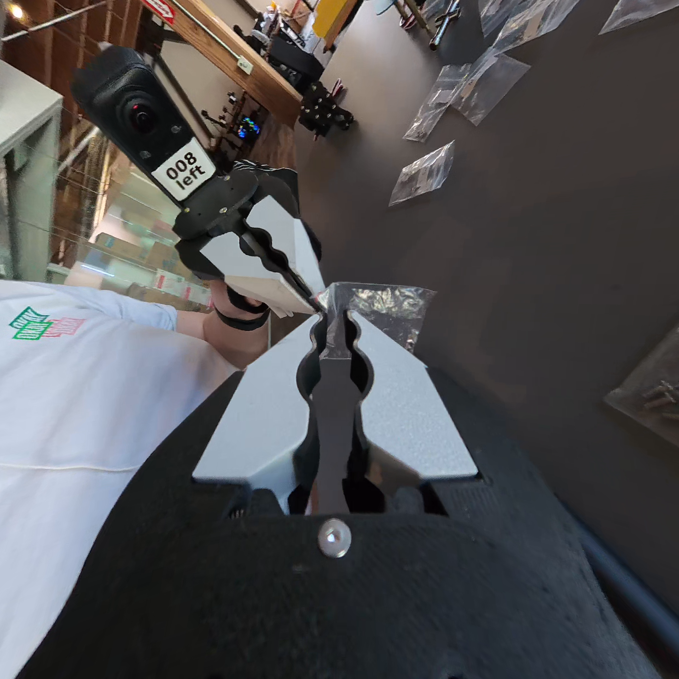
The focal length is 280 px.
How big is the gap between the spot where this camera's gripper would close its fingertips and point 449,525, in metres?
0.11

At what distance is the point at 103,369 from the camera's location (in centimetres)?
24.7

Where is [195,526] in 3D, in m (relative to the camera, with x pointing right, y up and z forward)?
(-0.028, -0.036, 0.055)

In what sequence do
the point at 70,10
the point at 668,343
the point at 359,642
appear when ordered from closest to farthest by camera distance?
the point at 359,642, the point at 668,343, the point at 70,10

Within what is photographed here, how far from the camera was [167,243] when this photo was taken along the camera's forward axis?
9.631ft

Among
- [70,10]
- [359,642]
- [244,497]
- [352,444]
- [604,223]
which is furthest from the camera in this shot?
[70,10]

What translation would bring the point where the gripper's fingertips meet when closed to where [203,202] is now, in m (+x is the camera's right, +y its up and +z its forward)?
(-0.101, 0.090, 0.062)

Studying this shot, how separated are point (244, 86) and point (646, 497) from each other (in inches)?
156.34

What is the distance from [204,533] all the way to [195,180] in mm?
243

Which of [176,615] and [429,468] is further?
[429,468]

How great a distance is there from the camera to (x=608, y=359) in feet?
0.39

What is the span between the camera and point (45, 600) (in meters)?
0.16

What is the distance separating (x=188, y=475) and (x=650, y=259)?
183mm

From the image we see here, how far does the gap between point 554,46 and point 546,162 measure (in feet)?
0.30

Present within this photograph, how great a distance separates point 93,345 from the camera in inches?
10.28

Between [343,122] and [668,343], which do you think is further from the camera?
[343,122]

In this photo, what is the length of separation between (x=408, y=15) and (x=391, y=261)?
13.93 inches

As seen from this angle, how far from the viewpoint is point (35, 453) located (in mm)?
188

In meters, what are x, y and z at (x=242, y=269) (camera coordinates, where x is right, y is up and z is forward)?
(-0.057, 0.041, 0.168)

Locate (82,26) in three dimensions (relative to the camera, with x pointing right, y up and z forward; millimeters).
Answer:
(-3995, 4863, 4424)

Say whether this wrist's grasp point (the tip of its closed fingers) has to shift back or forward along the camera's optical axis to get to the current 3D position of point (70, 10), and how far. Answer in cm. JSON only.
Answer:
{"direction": "forward", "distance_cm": 391.8}

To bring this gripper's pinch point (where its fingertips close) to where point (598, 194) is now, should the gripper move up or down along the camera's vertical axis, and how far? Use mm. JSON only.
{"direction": "up", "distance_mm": 58}

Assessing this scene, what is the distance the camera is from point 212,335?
0.38 m

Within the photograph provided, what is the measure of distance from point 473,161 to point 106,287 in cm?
290.0

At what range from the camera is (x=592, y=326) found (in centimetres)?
12.6

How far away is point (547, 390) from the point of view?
0.431ft

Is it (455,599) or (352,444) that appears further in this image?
(352,444)
